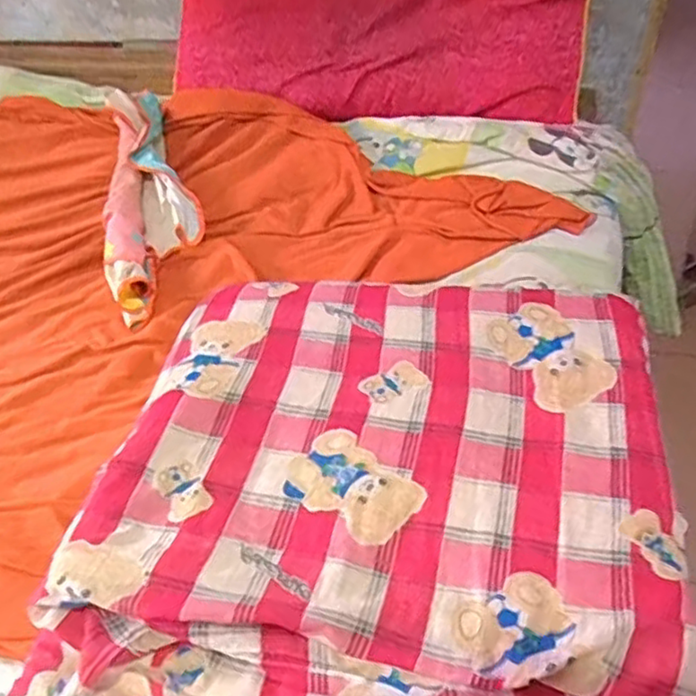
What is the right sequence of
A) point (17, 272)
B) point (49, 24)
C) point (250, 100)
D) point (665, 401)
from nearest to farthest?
point (17, 272)
point (250, 100)
point (49, 24)
point (665, 401)

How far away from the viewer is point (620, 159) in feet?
3.216

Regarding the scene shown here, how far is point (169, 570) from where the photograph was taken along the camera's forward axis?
1.680 feet

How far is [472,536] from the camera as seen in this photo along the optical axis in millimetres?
527

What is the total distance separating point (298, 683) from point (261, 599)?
0.064 metres

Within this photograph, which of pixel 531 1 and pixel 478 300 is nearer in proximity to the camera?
pixel 478 300

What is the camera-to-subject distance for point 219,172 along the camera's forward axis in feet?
3.461

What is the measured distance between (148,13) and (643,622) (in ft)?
4.607

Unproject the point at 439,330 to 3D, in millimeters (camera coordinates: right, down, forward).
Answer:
(94, -18, 674)

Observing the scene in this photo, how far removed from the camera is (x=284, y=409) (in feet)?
2.062

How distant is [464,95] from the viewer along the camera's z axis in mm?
1106

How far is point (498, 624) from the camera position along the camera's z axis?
0.475 m

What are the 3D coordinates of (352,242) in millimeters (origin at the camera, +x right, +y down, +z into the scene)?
(6, -153, 959)

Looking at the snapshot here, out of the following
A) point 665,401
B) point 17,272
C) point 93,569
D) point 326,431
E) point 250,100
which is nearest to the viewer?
point 93,569

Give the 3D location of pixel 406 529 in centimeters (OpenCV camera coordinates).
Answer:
(4.8, 14.8, 53.7)

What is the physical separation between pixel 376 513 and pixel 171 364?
290 millimetres

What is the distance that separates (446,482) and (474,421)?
6.8 cm

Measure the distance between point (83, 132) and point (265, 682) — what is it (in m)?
1.052

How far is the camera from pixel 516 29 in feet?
3.507

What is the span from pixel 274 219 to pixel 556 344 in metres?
0.529

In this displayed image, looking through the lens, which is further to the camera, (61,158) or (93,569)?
(61,158)

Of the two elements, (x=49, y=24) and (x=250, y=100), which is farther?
(x=49, y=24)

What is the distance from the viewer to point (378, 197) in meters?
1.030
